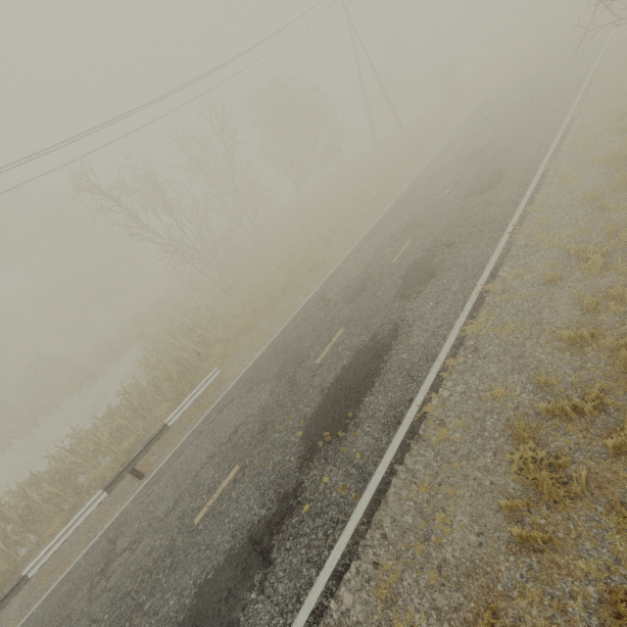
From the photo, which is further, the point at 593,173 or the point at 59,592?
the point at 593,173

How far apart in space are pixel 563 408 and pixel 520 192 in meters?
8.83

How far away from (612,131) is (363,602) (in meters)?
16.0

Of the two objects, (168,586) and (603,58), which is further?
(603,58)

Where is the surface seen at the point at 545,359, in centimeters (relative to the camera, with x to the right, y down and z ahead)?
(460, 90, 622)

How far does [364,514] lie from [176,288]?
110 ft

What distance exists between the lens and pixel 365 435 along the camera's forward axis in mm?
6883

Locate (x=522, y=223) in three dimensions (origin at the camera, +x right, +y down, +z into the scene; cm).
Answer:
(657, -281, 984)

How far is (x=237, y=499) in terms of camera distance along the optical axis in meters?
7.38

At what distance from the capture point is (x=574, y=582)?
12.7 ft

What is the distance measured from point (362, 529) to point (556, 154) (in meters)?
14.5

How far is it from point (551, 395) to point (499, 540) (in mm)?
2653

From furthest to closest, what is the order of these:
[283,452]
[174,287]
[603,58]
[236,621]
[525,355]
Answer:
[174,287]
[603,58]
[283,452]
[525,355]
[236,621]

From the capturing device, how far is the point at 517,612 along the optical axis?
155 inches

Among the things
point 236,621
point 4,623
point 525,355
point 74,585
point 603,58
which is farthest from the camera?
point 603,58

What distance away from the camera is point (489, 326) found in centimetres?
756

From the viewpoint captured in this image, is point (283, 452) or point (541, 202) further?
point (541, 202)

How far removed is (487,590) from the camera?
423 cm

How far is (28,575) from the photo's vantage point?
28.7 ft

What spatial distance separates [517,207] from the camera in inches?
412
